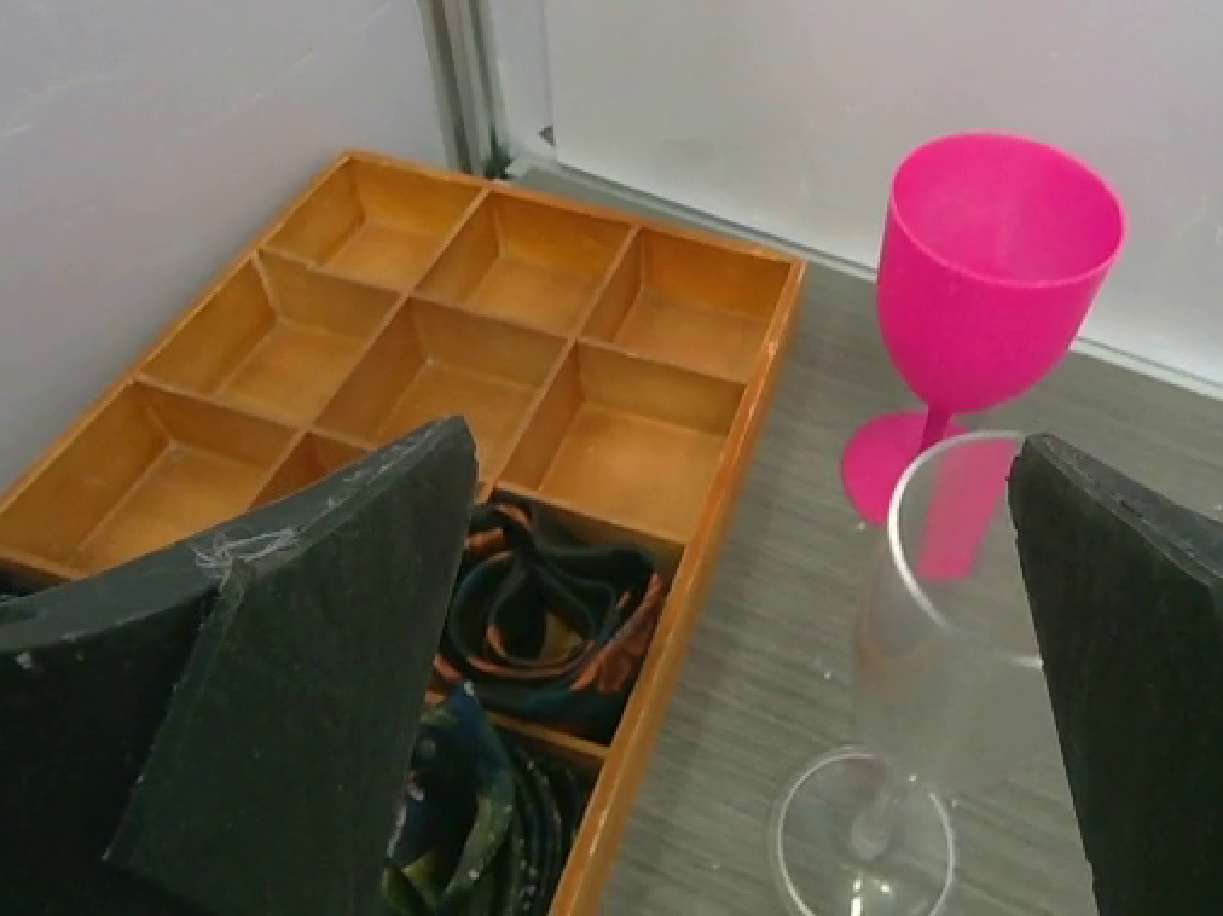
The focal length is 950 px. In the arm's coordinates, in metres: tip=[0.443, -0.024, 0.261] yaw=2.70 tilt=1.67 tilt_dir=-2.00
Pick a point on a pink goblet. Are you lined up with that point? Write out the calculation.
Pink goblet: pixel (1004, 233)
Going straight down, the gripper lands at: (677, 893)
Gap right in the picture ~ 0.114 m
Gap up in the picture ~ 0.205 m
Picture right, in the arm's axes = (cos(yaw), sin(yaw)) = (cos(2.70), sin(2.70)) = (-0.904, 0.427)
Picture up, in the arm's axes = (-sin(yaw), cos(yaw)) = (-0.427, -0.904)
Move = gap right * picture right + gap up * picture up = 0.114 * (-0.904, 0.427) + 0.205 * (-0.427, -0.904) = (-0.191, -0.137) m
New position = tip + move = (0.443, -0.024) + (-0.191, -0.137) = (0.252, -0.161) m
Length of the move = sqrt((-0.191)**2 + (-0.137)**2) = 0.235 m
Lined up (within 0.02 m)? 0.235 >= 0.02, so no
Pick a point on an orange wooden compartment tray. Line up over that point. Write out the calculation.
Orange wooden compartment tray: pixel (605, 346)
Going straight down, the gripper lands at: (677, 893)
Gap right in the picture ~ -0.046 m
Gap up in the picture ~ 0.208 m
Picture right, in the arm's axes = (cos(yaw), sin(yaw)) = (cos(2.70), sin(2.70)) = (-0.904, 0.427)
Picture up, in the arm's axes = (-sin(yaw), cos(yaw)) = (-0.427, -0.904)
Move = gap right * picture right + gap up * picture up = -0.046 * (-0.904, 0.427) + 0.208 * (-0.427, -0.904) = (-0.047, -0.208) m
New position = tip + move = (0.443, -0.024) + (-0.047, -0.208) = (0.396, -0.232) m
Length of the move = sqrt((-0.047)**2 + (-0.208)**2) = 0.213 m
Lined up already (within 0.02 m)? 0.213 >= 0.02, so no
